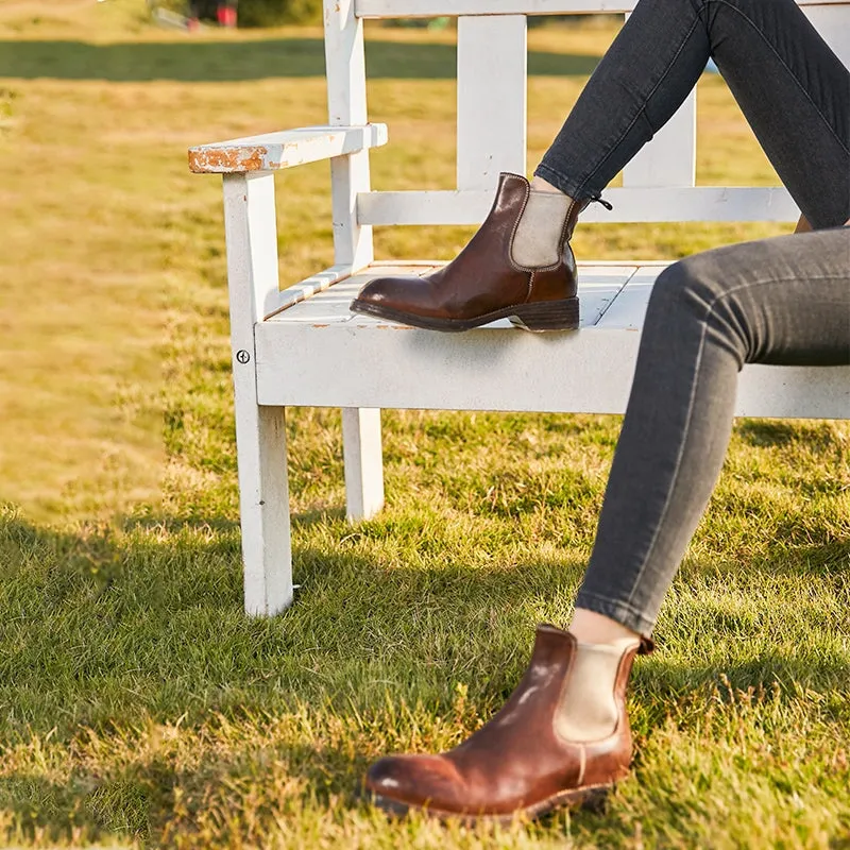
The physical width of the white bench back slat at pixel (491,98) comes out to 0.1 m.
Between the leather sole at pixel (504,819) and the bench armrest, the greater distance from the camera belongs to the bench armrest.
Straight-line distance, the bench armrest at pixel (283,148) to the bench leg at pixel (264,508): 0.5 m.
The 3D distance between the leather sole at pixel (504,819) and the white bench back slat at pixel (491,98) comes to 1.2 m.
